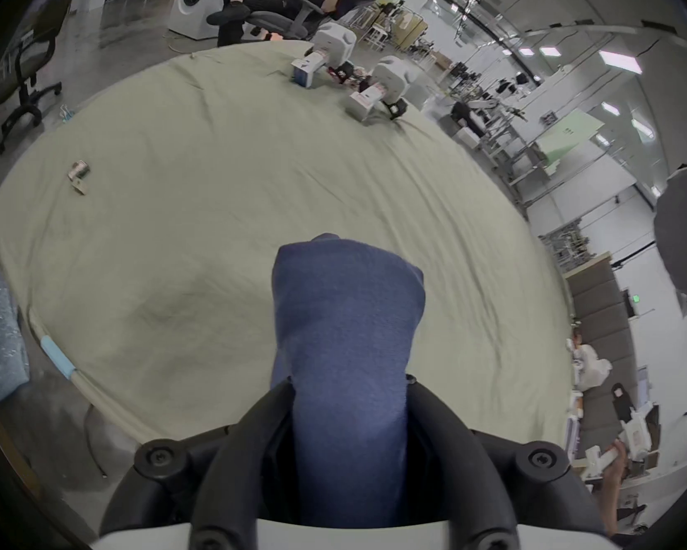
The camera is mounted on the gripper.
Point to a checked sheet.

This photo doesn't show any checked sheet.

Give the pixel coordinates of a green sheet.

(197, 188)

